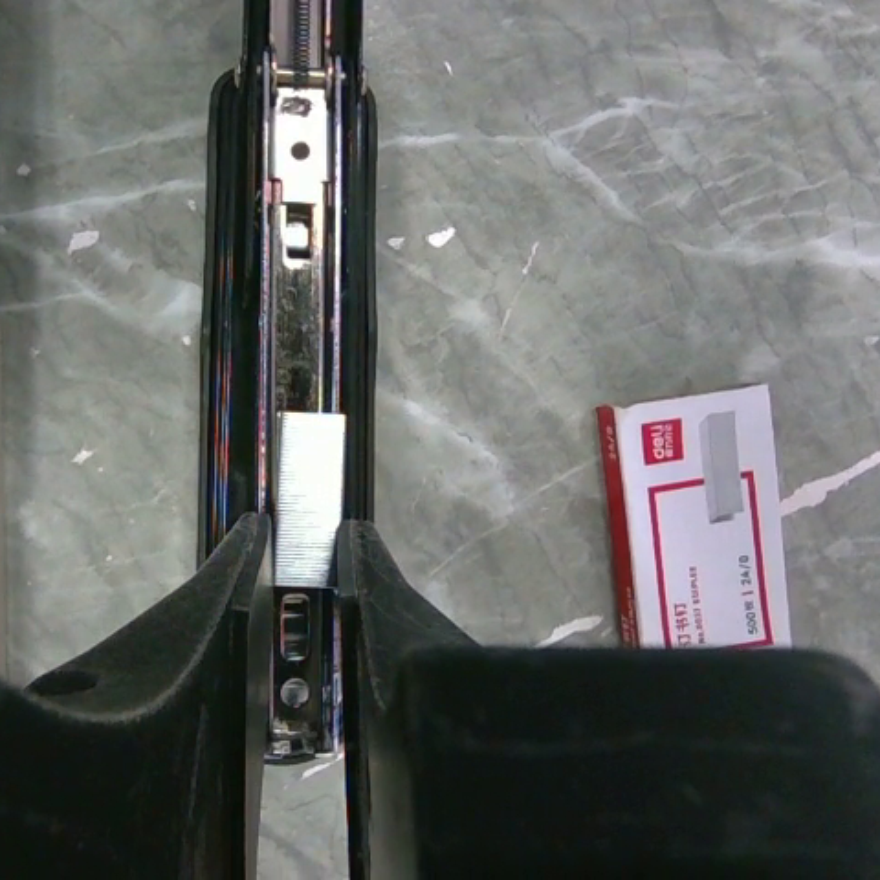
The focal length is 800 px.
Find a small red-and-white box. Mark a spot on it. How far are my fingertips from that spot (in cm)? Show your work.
Where the fingertips would meet: pixel (311, 536), depth ≈ 14.9 cm
Small red-and-white box: pixel (692, 481), depth ≈ 18.7 cm
Forward = object depth − fingertip depth = 18.7 − 14.9 = 3.8 cm
Right of the fingertips ≈ 8.8 cm
Down from the fingertips ≈ -0.8 cm
Distance = √(forward² + right² + down²) = √(3.8² + 8.8² + (-0.8)²) = 9.6 cm
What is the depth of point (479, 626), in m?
0.195
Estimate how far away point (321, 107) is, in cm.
15.7
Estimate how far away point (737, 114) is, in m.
0.195
